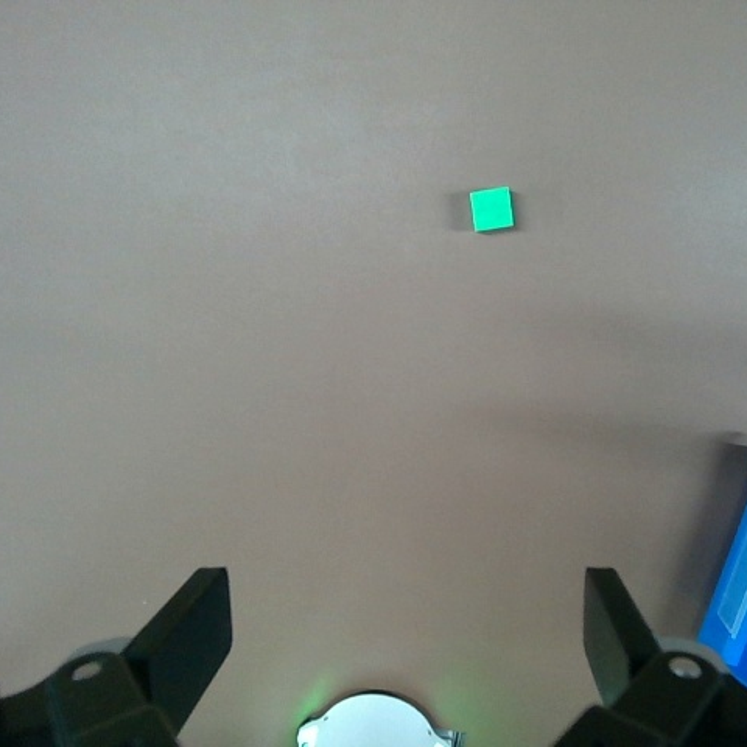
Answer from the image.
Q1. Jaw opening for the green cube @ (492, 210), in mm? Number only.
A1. 37

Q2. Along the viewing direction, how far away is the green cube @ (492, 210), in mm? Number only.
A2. 549

